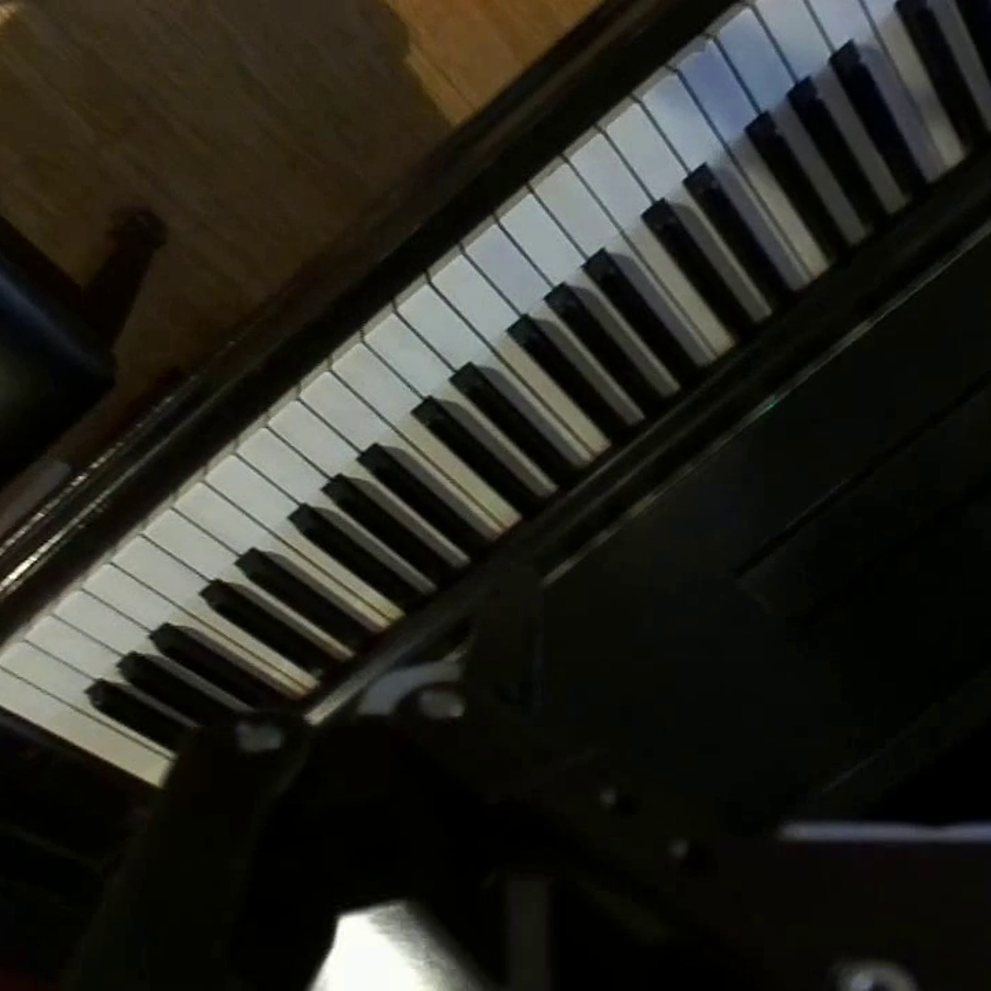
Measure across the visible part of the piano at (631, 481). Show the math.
Actual size ≈ 40.4 cm
Endpoints: (547, 57), (693, 792)
Size in pixels = √((693 - 547)² + (792 - 57)²) = 749 px
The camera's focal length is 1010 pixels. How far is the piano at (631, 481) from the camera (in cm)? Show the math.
Distance from the camera = focal length · actual size / size in pixels = 1010 · 40.4 / 749 = 54.5 cm
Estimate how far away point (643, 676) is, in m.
0.55
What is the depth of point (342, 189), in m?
1.20
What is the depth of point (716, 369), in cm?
56.7
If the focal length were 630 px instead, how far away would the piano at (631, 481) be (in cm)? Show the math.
Distance from the camera = focal length · actual size / size in pixels = 630 · 40.4 / 749 = 34.0 cm
